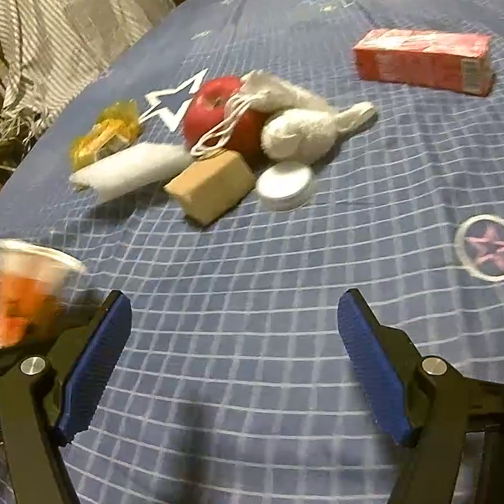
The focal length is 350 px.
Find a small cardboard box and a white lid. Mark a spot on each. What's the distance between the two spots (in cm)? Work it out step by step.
Small cardboard box: pixel (213, 184), depth ≈ 22.2 cm
White lid: pixel (284, 184), depth ≈ 21.6 cm
Gap in the image plane ≈ 4.4 cm
Depth gap = 22.2 - 21.6 = 0.6 cm
Distance = sqrt(gap in the image plane^2 + depth gap^2) = sqrt(4.4^2 + 0.6^2) = 4.4 cm
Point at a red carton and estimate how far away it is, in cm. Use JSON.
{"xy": [423, 62], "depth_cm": 23.9}
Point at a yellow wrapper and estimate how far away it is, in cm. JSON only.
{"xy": [107, 135], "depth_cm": 34.6}
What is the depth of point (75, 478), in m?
0.130
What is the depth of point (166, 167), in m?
0.262
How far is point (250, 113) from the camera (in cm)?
22.9
